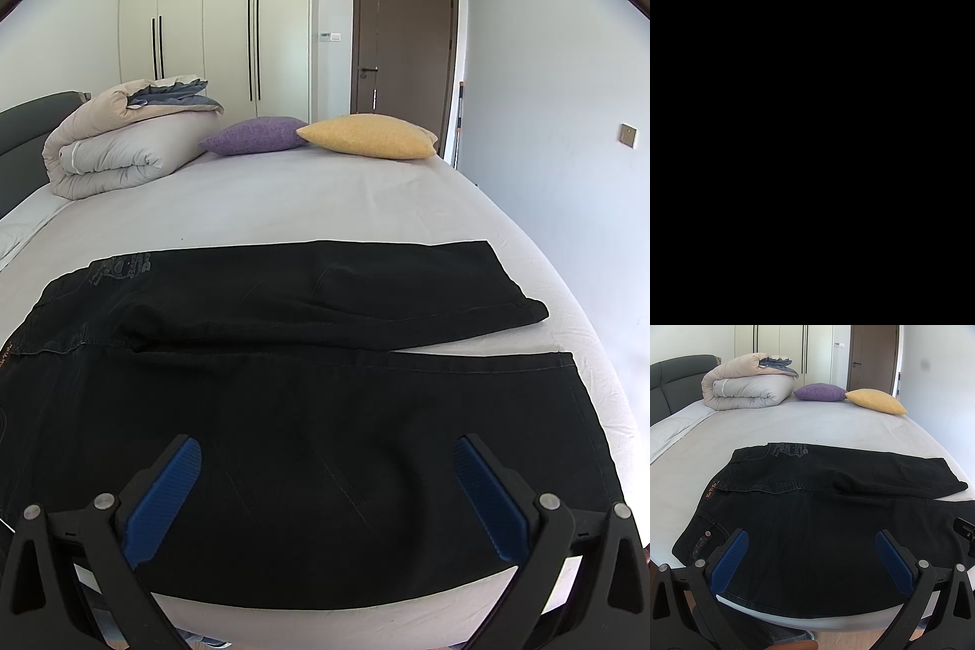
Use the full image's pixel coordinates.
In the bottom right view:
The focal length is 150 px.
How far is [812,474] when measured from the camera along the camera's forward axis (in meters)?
0.380

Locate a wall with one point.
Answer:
(966, 387)

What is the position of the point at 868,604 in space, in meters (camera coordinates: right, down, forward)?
(0.089, 0.189, 0.186)

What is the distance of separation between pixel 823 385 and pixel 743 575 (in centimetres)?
125.6

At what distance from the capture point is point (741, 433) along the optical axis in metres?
0.625

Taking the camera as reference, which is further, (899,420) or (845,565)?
(899,420)

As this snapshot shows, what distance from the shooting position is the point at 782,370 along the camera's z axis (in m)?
0.960

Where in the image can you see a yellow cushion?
(876,401)

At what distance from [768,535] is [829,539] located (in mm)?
111

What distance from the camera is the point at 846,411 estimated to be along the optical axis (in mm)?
871

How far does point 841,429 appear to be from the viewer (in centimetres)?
65.2

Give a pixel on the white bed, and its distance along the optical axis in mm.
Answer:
(816, 430), 633 mm

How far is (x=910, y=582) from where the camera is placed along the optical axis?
58mm

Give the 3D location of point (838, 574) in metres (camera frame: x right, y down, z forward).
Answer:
(0.041, 0.142, 0.224)

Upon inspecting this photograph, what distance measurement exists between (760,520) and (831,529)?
13.7 centimetres

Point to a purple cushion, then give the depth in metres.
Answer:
[820, 392], 1.000 metres

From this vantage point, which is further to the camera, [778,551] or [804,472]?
[804,472]

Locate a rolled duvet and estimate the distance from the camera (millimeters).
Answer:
(749, 387), 833 millimeters

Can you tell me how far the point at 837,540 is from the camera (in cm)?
26.9

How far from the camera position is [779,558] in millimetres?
240

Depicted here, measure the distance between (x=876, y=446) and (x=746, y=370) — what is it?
1.019m

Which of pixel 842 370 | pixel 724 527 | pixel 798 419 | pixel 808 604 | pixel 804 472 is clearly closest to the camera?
pixel 808 604
